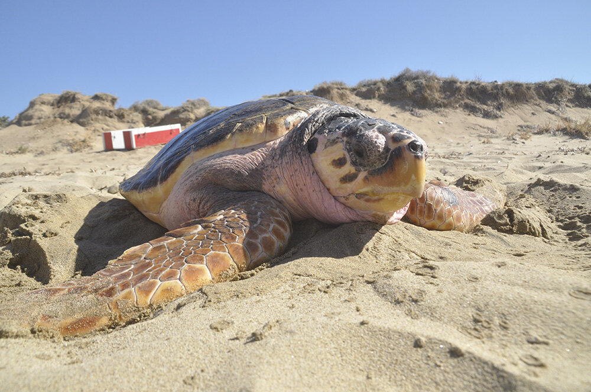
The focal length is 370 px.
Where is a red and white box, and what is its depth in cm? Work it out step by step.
Pixel: (139, 137)
Opposite edges: (103, 142), (180, 130)
Apparent size = √((180 - 103)² + (142 - 130)²) = 78 px
Actual size ≈ 75.0 cm
Depth = focal length × actual size / apparent size = 370 × 75.0 / 78 = 355.8 cm
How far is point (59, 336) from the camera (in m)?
0.576
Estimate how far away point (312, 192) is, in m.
0.904
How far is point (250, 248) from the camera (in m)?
0.760
